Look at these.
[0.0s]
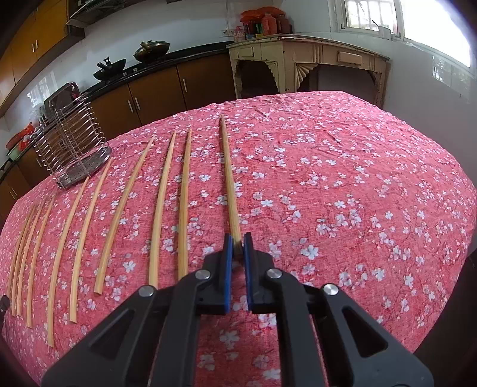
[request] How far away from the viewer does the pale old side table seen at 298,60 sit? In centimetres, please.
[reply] 54.5 cm
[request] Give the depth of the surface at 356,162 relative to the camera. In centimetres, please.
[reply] 18.5 cm
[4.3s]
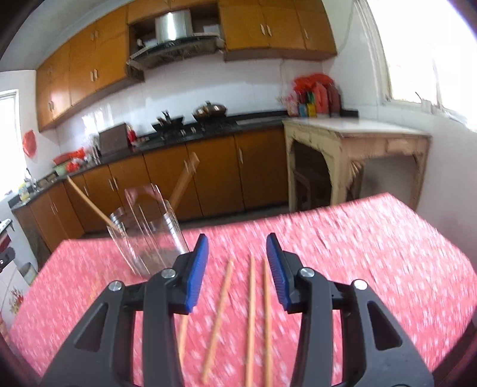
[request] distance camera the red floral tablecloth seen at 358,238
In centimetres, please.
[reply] 34.8 cm
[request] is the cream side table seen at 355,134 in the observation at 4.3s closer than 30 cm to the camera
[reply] No
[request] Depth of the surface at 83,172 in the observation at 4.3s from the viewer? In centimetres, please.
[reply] 129.4 cm
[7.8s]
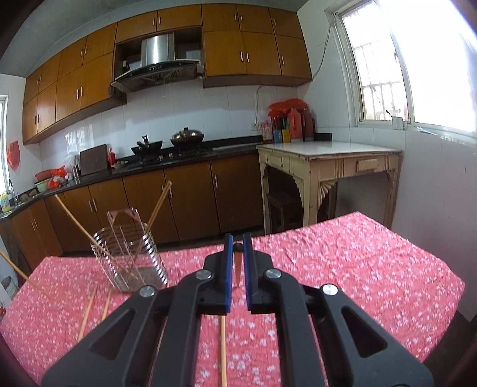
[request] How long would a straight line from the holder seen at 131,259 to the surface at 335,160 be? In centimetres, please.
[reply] 83.0 cm
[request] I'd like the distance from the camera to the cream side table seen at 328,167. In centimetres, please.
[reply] 73.5 cm
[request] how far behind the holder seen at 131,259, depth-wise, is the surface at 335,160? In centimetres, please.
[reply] 42.7 cm
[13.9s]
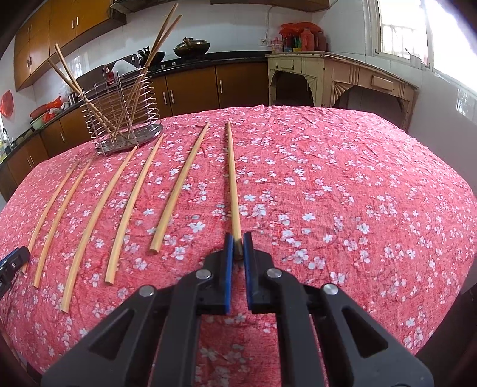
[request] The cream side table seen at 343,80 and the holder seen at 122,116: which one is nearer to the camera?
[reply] The holder
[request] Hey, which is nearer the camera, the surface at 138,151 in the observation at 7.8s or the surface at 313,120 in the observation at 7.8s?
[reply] The surface at 138,151 in the observation at 7.8s
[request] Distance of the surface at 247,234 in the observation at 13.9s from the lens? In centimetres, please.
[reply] 11.8 cm
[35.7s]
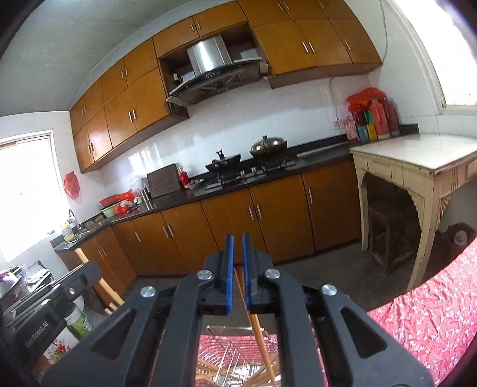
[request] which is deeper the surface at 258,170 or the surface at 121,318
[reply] The surface at 258,170
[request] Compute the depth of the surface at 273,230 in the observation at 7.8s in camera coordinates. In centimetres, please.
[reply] 145.1 cm
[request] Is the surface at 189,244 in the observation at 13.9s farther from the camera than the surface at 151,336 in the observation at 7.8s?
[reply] Yes
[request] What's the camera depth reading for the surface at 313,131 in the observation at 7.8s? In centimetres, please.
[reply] 177.3 cm
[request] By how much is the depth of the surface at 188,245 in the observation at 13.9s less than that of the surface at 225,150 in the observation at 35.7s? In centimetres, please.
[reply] 164.7 cm
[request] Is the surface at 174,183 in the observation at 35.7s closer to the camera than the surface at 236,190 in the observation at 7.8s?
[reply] No
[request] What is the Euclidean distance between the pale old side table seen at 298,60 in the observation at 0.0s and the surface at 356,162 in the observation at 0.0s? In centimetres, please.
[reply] 61.3 cm
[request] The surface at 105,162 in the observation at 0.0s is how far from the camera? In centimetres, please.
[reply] 25.9 cm
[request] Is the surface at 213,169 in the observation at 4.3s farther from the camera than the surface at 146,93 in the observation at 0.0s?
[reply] Yes
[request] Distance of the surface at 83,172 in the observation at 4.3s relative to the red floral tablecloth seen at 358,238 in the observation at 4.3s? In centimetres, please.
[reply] 203.9 cm
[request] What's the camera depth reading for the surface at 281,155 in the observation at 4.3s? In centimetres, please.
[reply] 145.0 cm
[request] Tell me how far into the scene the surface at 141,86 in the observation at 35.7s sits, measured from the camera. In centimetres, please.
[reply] 134.7 cm
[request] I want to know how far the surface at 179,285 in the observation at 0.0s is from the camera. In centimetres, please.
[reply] 7.0 cm
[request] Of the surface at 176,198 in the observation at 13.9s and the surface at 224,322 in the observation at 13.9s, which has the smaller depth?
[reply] The surface at 224,322 in the observation at 13.9s
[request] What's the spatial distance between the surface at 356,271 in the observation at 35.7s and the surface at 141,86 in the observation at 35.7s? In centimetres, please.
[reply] 237.9 cm
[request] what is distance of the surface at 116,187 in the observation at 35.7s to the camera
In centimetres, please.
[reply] 214.6 cm
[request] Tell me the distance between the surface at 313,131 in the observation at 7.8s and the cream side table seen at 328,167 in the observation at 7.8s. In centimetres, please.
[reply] 124.8 cm
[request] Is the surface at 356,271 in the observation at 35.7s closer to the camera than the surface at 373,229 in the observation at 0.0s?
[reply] No
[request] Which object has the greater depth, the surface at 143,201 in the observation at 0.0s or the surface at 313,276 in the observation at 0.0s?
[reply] The surface at 143,201 in the observation at 0.0s
